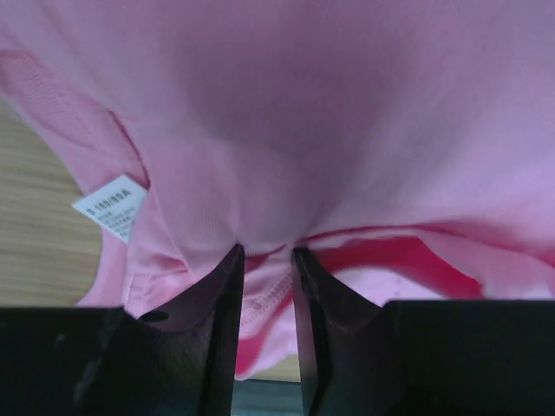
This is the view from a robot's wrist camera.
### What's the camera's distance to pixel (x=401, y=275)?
5.5in

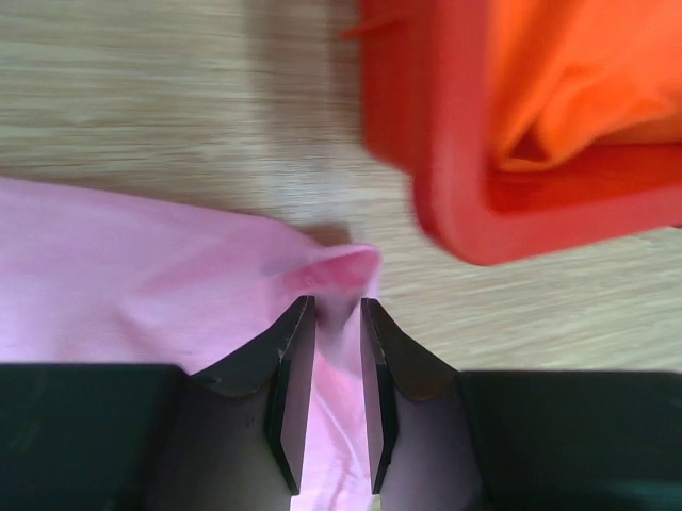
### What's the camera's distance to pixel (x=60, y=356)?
5.7in

